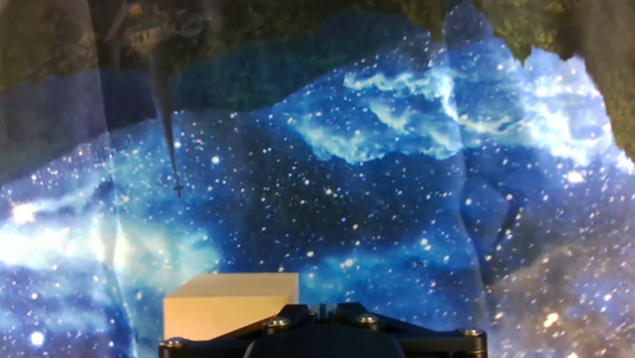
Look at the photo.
Question: Is the small block at (230,303) or the spot at pixel (11,154) the nearer one?
Answer: the small block at (230,303)

Question: From where this photo was taken, how far away is the spot at pixel (182,1)? Round it.
Answer: about 30 centimeters

Question: Camera-to-spot at pixel (465,20) range? Round it.
Answer: about 29 centimeters

Question: depth from camera for the spot at pixel (103,195)
Round it.
Answer: about 30 centimeters

Question: Is the spot at pixel (390,70) at less than 10 centimeters from the camera? (Y/N)
Answer: N

Question: how far away is the spot at pixel (269,238) from the camera in this shot
Round it.
Answer: about 30 centimeters

Question: What is the direct line distance between the spot at pixel (11,154) and the small block at (230,303)? Round it.
Answer: about 17 centimeters

